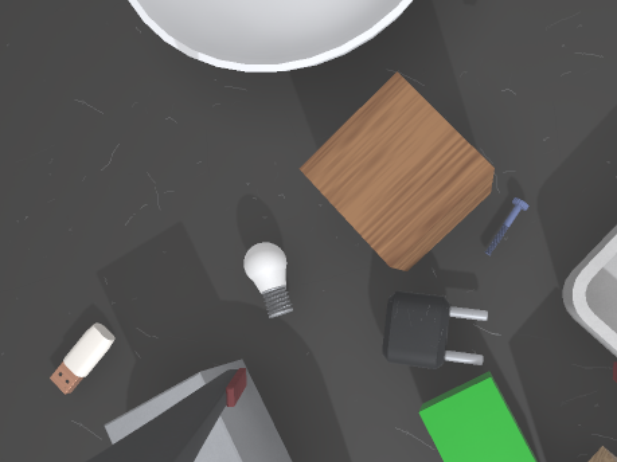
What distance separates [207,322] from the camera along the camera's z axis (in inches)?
10.77

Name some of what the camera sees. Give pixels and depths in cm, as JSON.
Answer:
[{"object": "bulb", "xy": [269, 275], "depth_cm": 24.9}, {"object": "charger", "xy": [424, 331], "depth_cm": 22.3}, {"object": "block", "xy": [483, 446], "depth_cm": 21.3}, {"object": "bolt", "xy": [507, 223], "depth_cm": 23.1}]

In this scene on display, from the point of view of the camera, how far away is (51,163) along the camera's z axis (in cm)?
30.9

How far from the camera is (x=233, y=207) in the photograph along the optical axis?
0.276m

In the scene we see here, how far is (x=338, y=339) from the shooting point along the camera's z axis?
253 millimetres

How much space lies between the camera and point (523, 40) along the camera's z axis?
0.242m

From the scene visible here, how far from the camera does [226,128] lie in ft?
0.922

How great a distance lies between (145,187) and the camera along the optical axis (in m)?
0.291

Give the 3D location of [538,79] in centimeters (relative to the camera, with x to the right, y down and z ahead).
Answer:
(10.3, -6.8, 23.8)

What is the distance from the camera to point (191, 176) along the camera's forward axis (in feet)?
0.932

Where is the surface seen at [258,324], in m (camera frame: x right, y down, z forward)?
(-0.023, 0.045, 0.266)
